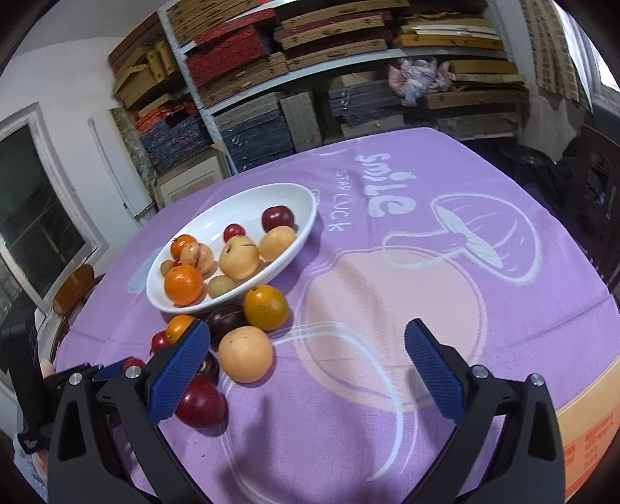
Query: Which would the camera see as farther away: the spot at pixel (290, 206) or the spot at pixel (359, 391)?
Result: The spot at pixel (290, 206).
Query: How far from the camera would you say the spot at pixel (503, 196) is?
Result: 22.8 centimetres.
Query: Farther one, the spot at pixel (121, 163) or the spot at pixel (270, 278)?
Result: The spot at pixel (121, 163).
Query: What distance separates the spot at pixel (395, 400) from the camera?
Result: 12.3 centimetres.
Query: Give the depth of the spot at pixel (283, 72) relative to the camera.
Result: 96.6 centimetres.
